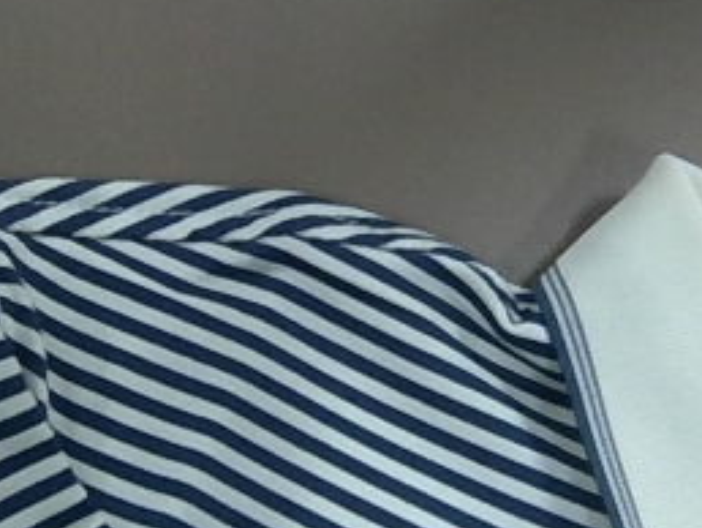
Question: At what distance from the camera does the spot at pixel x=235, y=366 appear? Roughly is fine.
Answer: 23 cm

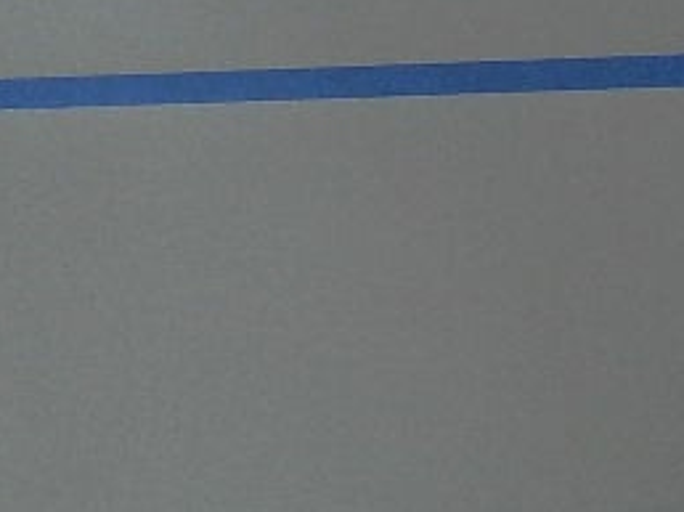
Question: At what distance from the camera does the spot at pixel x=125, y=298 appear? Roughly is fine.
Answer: 40 cm

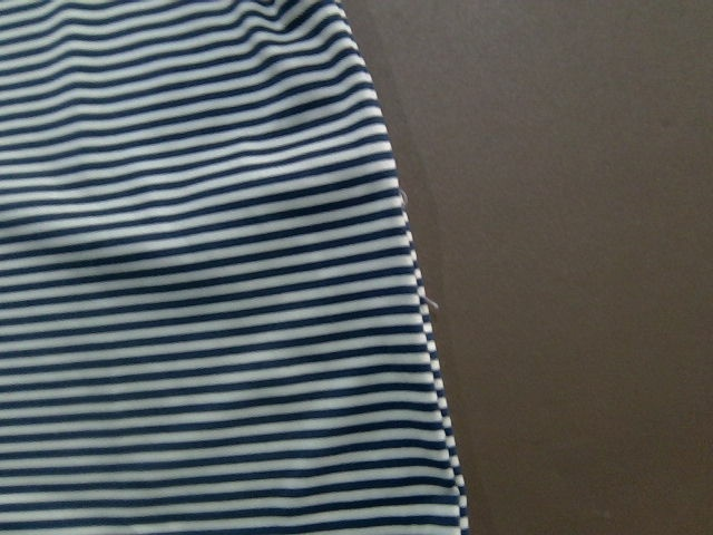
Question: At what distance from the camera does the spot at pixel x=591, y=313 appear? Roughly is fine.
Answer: 17 cm

